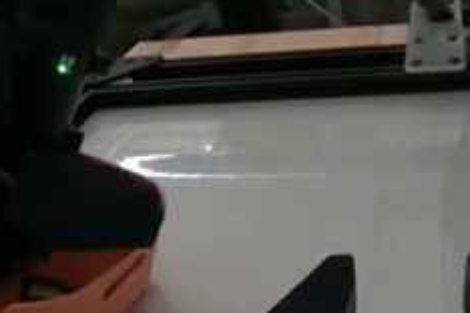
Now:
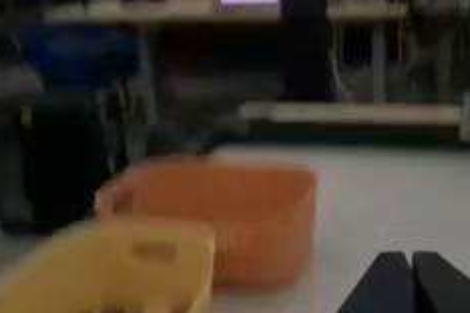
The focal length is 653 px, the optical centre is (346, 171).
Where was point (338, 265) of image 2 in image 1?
out of view
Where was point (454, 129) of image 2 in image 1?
[399, 57]
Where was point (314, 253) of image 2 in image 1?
[194, 300]
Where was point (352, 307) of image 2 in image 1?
on the gripper
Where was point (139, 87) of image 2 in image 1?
out of view
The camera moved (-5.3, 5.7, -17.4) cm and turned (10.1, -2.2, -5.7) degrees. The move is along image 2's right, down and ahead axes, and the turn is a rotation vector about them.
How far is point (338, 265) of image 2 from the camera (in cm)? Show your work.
Match in image 1: out of view, so can't triangulate
Depth ≈ 48.7 cm
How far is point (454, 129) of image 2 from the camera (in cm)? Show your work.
Match in image 1: (399, 57)
Lens distortion: small
Without the rotation = (399, 57) rotated by (-10.1, 2.2, 5.7) degrees = (429, 180)
Shift in y = 180 - 129 = 51 px
Pixels from centre = 180 - 171 = 9 px
Depth = (focal length * move down - pixels from centre * move ahead) / shift = (653 * 5.7 - 9 * (-17.4)) / 51 = (3722.1 - (-156.6)) / 51 = 3878.7 / 51 = 76.1 cm
